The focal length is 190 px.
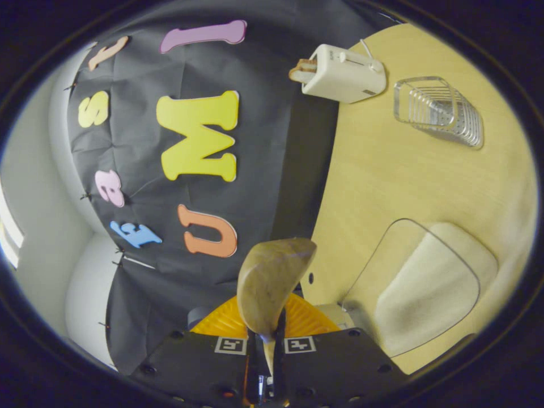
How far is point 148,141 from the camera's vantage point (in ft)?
1.779

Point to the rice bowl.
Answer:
[428, 288]

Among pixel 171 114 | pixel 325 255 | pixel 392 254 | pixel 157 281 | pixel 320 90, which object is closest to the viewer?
pixel 392 254

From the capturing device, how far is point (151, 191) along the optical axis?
2.196 feet

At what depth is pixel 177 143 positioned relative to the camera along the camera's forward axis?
56.7cm

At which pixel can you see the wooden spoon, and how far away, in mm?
(272, 280), 79 mm

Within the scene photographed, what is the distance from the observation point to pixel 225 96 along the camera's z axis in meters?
0.489

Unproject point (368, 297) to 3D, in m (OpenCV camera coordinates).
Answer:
(0.245, 0.253, 0.362)

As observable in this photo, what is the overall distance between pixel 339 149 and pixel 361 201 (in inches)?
9.22

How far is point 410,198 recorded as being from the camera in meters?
0.292

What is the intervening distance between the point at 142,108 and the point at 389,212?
82.5 cm

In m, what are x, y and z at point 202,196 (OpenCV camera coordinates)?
(-0.271, -0.039, 0.700)

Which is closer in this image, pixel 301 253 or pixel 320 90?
pixel 301 253

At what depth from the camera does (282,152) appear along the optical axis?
0.616 meters

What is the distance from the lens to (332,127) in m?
0.582

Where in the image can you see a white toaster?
(343, 71)

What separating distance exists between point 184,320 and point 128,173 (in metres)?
1.019

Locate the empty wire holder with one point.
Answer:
(439, 110)

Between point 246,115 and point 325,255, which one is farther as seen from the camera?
point 325,255

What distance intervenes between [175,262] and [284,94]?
1032mm

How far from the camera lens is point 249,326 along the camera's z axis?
0.250 ft
